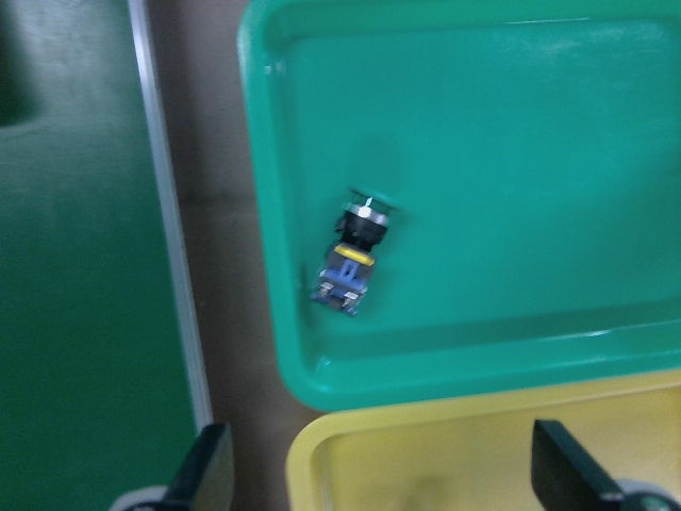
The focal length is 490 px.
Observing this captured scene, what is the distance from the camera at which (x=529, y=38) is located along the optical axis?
328mm

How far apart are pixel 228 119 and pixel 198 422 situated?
185 mm

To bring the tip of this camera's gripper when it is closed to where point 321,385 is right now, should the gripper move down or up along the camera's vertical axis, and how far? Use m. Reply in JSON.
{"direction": "down", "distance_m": 0.025}

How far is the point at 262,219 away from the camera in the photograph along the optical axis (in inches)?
11.76

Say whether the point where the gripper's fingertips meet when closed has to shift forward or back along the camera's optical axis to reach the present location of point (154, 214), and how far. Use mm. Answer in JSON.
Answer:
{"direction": "forward", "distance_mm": 88}

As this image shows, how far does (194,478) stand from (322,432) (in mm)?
210

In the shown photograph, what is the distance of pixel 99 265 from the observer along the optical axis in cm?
24.6

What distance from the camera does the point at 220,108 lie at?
316 millimetres

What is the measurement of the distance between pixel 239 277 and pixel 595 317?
253 millimetres

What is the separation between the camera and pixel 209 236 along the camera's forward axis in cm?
32.3

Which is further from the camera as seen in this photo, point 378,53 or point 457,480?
point 457,480

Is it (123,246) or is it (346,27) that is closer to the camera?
(123,246)

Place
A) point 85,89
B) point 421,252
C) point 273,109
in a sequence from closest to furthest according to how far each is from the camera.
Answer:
point 85,89, point 273,109, point 421,252

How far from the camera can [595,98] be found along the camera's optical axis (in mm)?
338

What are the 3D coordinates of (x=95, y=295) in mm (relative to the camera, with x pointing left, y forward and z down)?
(127, 247, 22)

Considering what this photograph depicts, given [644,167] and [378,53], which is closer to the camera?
[378,53]

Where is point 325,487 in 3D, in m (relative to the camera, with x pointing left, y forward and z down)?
(0.015, 0.343, 0.164)

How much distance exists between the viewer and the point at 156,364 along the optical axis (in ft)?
0.836

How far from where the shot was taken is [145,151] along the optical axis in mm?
243

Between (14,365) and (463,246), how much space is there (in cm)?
27.1

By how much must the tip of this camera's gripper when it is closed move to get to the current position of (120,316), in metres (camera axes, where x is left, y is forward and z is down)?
(0.126, 0.090, -0.027)

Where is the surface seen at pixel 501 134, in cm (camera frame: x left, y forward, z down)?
(-10.5, 33.3, -8.0)

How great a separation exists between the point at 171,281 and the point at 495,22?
0.852 feet

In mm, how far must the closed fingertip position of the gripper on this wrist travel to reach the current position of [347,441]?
197

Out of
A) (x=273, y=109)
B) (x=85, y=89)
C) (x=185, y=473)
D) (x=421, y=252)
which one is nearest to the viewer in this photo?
(x=185, y=473)

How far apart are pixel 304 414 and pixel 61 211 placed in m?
0.201

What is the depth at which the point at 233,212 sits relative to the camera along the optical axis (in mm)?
324
